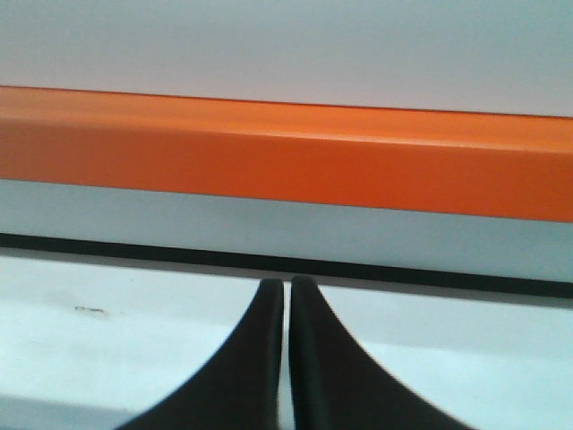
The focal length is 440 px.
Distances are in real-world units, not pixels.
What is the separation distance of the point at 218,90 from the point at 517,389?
0.162 metres

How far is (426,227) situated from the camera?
0.191 m

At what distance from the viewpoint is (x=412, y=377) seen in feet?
0.562

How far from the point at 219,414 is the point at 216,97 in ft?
0.457

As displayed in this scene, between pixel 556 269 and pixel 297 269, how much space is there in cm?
11.1

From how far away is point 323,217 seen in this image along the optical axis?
0.626 feet

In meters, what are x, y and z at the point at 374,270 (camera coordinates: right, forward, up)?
(0.039, 0.203, -0.032)

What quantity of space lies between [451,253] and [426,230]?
0.64 inches

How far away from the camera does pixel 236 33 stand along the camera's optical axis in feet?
0.532

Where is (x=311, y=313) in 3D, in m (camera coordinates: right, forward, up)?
(0.005, 0.095, -0.024)

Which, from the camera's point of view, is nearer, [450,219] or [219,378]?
[219,378]

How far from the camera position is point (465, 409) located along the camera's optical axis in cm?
16.3

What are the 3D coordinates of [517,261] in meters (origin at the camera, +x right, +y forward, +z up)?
(0.098, 0.191, -0.026)

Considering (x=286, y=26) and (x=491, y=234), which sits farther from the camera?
(x=491, y=234)

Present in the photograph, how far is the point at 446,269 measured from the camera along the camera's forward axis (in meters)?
0.199

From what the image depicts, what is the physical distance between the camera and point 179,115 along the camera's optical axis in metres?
0.171

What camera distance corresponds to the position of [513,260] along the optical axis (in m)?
0.192

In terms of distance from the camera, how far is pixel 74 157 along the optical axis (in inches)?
6.96

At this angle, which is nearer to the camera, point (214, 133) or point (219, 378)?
point (219, 378)

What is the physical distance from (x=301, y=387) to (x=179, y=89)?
0.134 m

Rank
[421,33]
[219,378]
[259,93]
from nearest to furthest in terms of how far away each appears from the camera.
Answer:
[219,378]
[421,33]
[259,93]

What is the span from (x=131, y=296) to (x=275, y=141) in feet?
0.323

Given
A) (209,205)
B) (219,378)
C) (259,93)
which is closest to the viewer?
(219,378)
